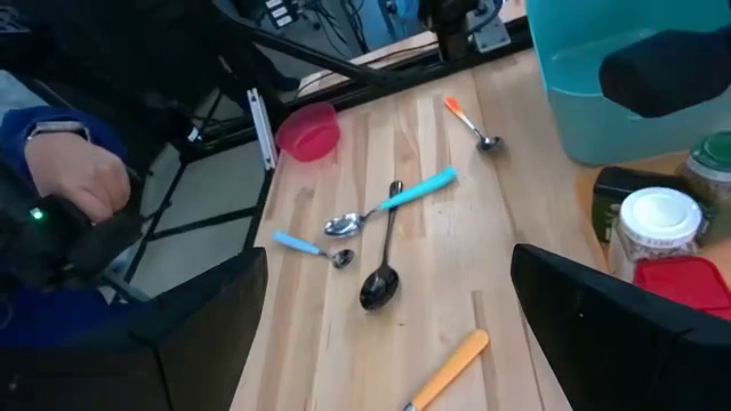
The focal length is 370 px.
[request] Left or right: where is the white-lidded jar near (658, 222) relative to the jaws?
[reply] right
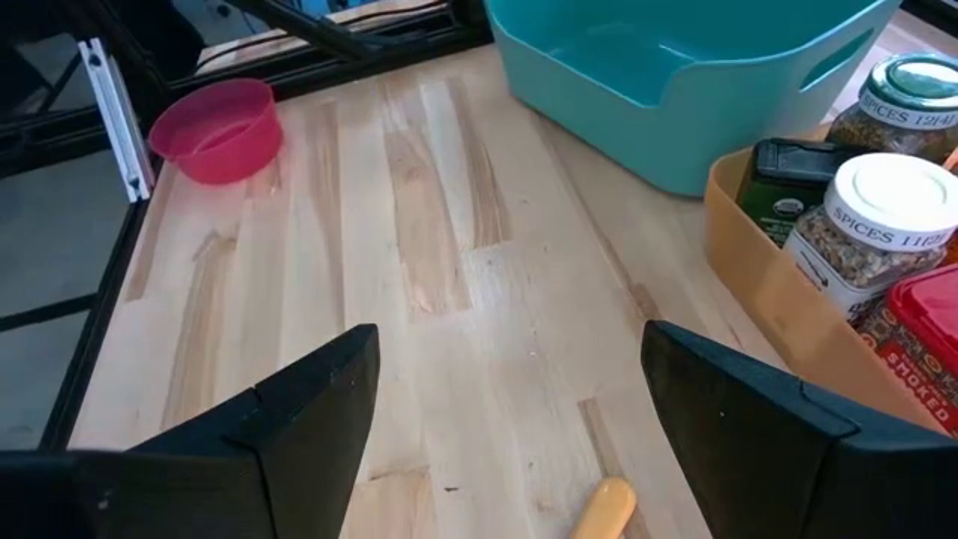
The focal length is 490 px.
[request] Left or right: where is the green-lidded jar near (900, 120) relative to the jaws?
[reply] right
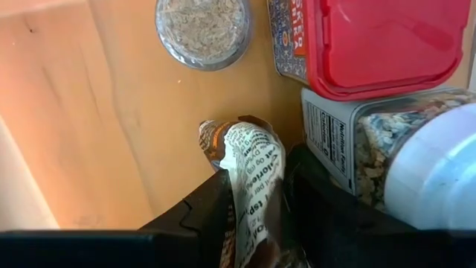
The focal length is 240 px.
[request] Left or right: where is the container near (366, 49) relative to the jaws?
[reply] right
